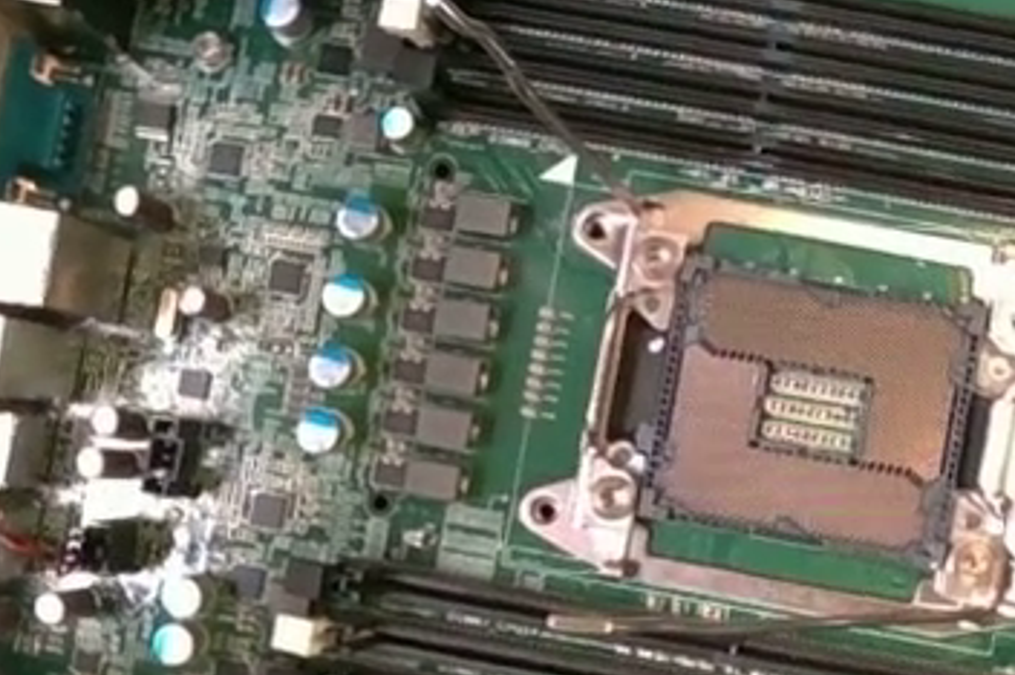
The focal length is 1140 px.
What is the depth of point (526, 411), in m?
0.224
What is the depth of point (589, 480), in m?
0.218
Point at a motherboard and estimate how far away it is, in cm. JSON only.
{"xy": [976, 457], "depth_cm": 22.0}
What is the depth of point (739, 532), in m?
0.222
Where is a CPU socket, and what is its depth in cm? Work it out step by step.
Position in the image: (791, 408)
Opposite edges: (777, 601), (842, 217)
Span in the image = sqrt((842 - 777)**2 + (601 - 217)**2) = 389 px
Actual span ~ 7.6 cm
Distance = focal length * actual span / span in the image = 1140 * 7.6 / 389 = 22.3 cm
